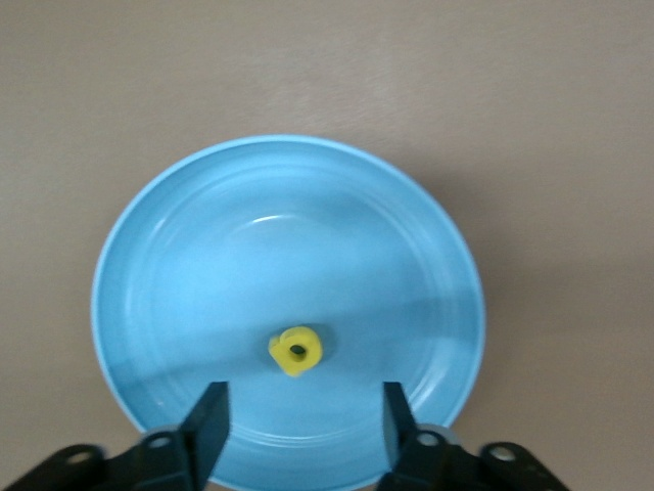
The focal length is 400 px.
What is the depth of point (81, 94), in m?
0.20
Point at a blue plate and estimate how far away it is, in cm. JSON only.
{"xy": [205, 257], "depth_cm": 21.1}
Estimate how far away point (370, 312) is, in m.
0.21
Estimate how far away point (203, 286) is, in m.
0.21
